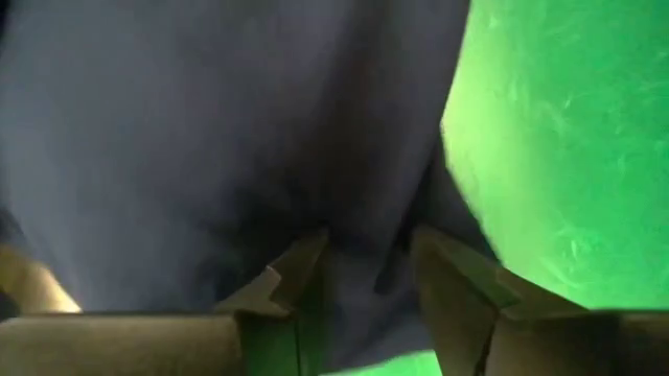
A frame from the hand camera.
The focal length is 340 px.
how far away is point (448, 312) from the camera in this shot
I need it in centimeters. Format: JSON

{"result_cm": 7.8}

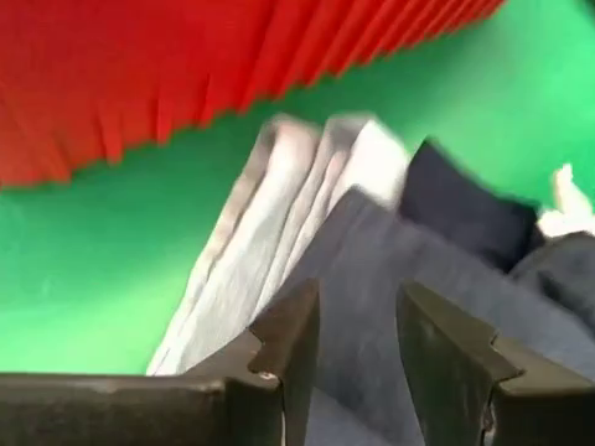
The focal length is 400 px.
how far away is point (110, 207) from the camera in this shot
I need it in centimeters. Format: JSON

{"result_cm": 25.4}

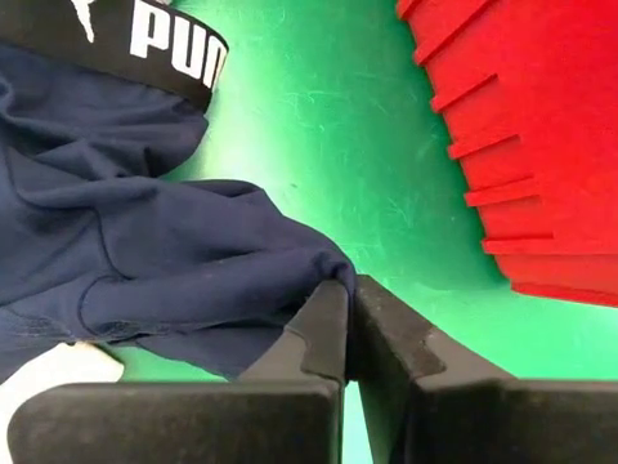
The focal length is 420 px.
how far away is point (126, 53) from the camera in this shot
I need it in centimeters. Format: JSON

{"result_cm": 18.1}

